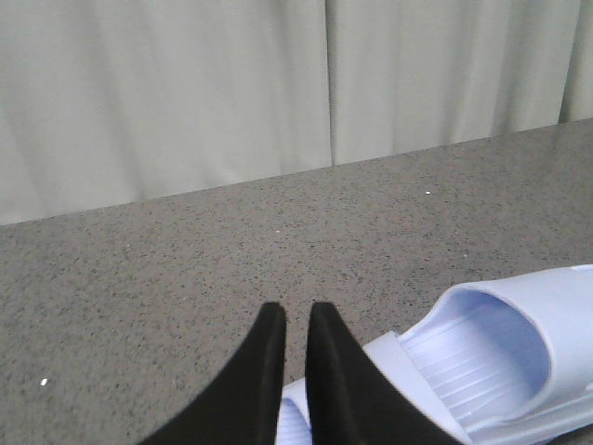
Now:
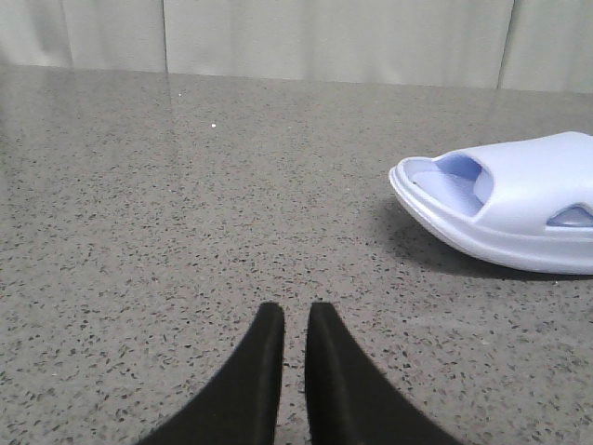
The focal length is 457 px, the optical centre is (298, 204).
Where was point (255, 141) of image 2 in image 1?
[80, 360]
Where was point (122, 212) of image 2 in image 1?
out of view
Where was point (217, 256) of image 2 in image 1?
out of view
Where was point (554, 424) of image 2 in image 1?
out of view
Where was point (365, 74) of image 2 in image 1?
[200, 179]
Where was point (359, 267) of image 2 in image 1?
out of view
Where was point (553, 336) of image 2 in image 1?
out of view
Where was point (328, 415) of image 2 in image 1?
on the gripper
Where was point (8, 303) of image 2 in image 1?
out of view
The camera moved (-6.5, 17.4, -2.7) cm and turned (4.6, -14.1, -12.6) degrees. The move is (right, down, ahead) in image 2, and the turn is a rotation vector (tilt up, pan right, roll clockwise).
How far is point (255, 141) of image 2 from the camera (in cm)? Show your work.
Same point in image 1: (80, 360)
Lens distortion: small
Corrected for the turn = (80, 360) rotated by (-4.6, 14.1, 12.6) degrees = (172, 349)
Shift in y = 349 - 141 = 208 px
Pixels from centre = 349 - 204 = 145 px
Depth = (focal length × move down - pixels from centre × move ahead) / shift = (457 × 17.4 - 145 × (-2.7)) / 208 = (7951.8 - (-391.5)) / 208 = 8343.3 / 208 = 40.1 cm
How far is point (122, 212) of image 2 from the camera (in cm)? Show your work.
Same point in image 1: out of view, so can't triangulate
Depth by eye ≈ 28.8 cm
